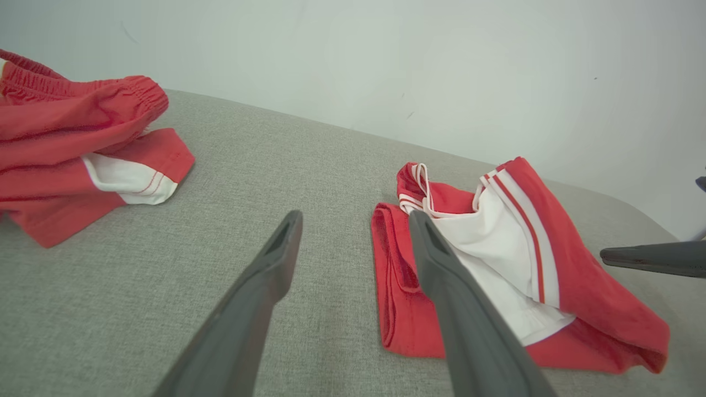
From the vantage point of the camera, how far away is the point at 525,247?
19.8 centimetres

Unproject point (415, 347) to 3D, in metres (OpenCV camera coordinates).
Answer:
(0.039, 0.095, 0.162)

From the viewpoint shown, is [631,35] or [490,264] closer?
[490,264]

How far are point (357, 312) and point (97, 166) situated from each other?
0.194 m

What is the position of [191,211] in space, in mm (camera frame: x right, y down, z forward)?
(-118, 15, 199)

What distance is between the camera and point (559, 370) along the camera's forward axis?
180mm

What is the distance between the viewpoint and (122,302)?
142mm

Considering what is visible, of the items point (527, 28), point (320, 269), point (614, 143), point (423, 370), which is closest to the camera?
point (423, 370)

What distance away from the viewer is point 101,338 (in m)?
0.129

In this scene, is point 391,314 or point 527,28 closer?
point 391,314

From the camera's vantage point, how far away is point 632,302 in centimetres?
17.6

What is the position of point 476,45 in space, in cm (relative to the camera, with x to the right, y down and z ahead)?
(24.7, -28.8, 52.4)

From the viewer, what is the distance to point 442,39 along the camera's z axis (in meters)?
0.515

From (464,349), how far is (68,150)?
0.754 feet

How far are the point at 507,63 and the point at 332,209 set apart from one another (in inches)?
21.22

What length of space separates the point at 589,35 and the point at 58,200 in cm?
83.0

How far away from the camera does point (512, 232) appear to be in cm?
20.2

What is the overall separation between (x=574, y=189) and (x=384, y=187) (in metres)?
0.447

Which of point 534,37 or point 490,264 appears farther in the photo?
point 534,37

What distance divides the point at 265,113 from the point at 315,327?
1.012 ft

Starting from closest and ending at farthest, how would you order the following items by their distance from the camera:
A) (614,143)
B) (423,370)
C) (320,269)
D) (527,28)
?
(423,370) → (320,269) → (527,28) → (614,143)

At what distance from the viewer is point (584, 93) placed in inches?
23.33

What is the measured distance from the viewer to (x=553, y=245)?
188 millimetres
